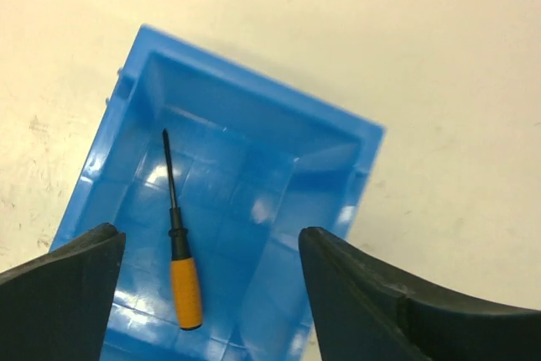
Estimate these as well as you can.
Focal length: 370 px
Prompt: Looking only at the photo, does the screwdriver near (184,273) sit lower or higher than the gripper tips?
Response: lower

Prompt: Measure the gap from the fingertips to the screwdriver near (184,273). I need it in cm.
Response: 15.0

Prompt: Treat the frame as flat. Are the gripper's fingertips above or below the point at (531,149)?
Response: below

